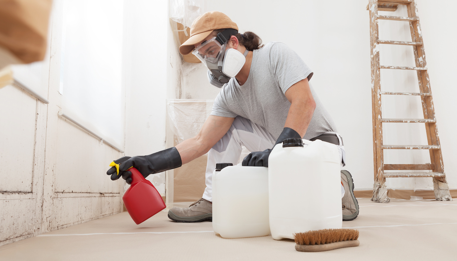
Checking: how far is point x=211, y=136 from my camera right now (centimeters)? Point x=211, y=136 sits about 185.0 cm away.
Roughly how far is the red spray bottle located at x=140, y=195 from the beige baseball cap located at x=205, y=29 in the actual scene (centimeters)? Around 80.0 cm.
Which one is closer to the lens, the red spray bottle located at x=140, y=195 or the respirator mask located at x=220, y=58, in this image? Going with the red spray bottle.
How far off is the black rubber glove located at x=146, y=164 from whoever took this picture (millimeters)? Roughly 1533 mm.
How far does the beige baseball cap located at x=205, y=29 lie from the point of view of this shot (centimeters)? Roughly 165.3 cm from the viewpoint.
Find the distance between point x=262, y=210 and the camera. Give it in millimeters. About 1188 mm.
